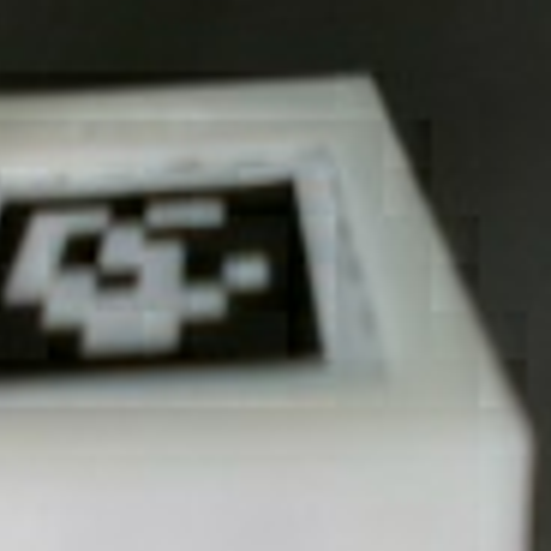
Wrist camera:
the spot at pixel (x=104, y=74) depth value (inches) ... 5.0
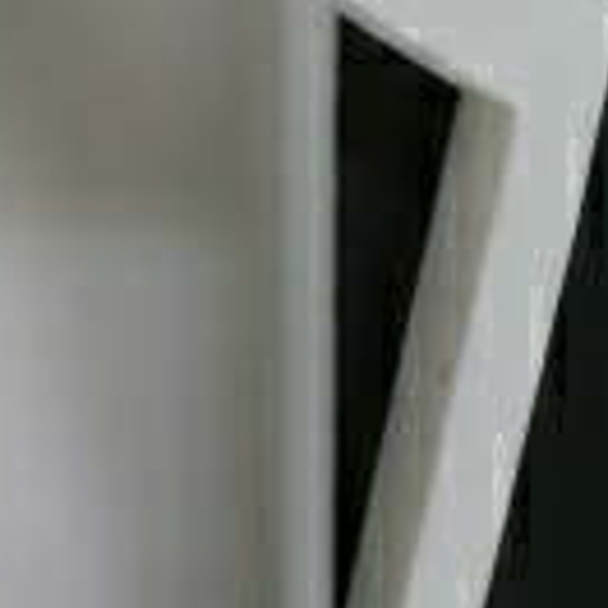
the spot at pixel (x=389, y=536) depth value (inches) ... 7.6
